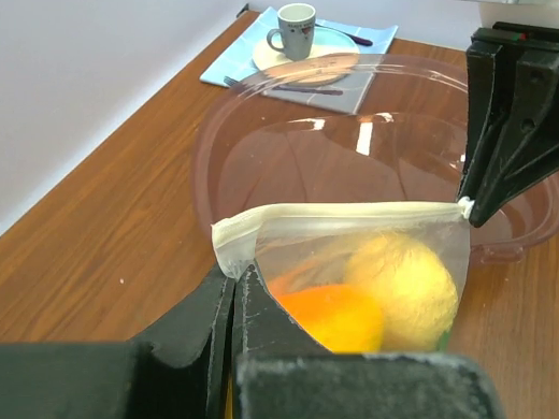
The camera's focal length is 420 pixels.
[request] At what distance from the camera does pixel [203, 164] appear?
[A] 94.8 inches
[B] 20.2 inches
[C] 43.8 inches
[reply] [B]
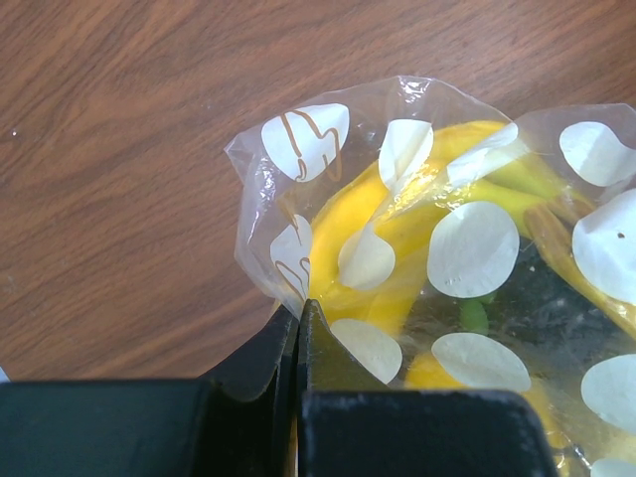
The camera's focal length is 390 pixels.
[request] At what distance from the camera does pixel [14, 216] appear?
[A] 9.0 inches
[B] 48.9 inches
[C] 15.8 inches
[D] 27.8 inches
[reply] [A]
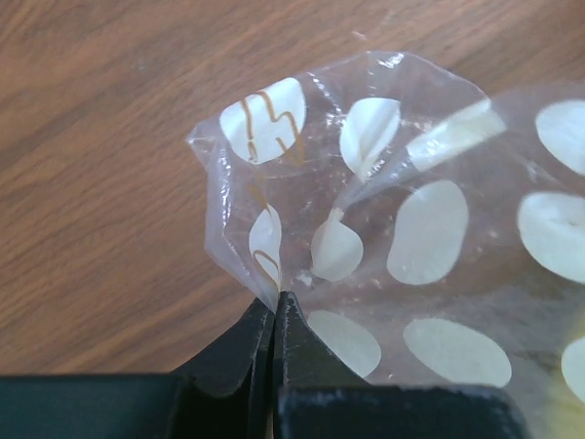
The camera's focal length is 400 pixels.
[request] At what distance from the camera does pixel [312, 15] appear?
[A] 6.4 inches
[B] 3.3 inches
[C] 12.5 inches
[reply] [A]
